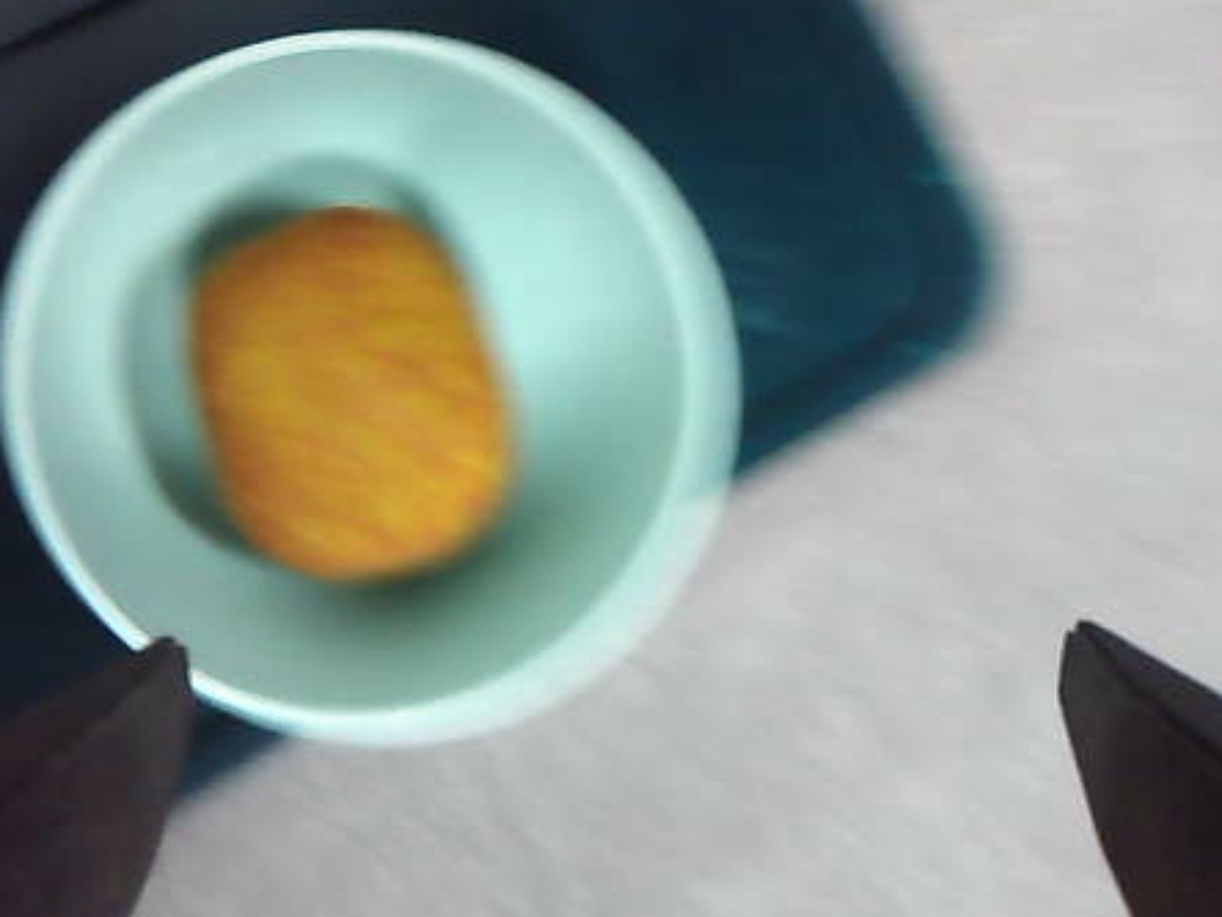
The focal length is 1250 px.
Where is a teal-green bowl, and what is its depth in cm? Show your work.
Pixel: (639, 254)
Edges: (367, 31), (367, 744)
Apparent size = 744 - 31 = 713 px
True size ~ 12.5 cm
Distance from the camera = focal length * true size / apparent size = 1250 * 12.5 / 713 = 21.9 cm
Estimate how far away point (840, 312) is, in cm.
28.9
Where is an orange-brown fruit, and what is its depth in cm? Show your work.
Pixel: (350, 392)
Edges: (310, 210), (391, 576)
Apparent size = sqrt((391 - 310)**2 + (576 - 210)**2) = 375 px
True size ~ 7.1 cm
Distance from the camera = focal length * true size / apparent size = 1250 * 7.1 / 375 = 23.7 cm
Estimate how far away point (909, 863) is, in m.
0.290
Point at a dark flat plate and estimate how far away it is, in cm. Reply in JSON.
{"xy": [777, 34], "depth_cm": 28.9}
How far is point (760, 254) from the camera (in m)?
0.287
